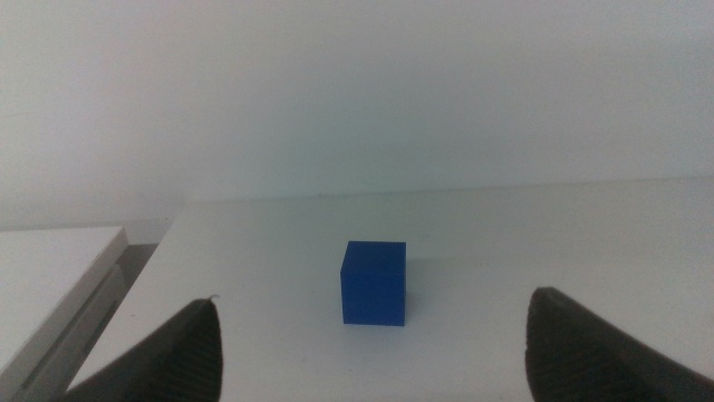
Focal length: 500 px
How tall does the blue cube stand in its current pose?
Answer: 52 millimetres
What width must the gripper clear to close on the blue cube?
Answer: 50 millimetres
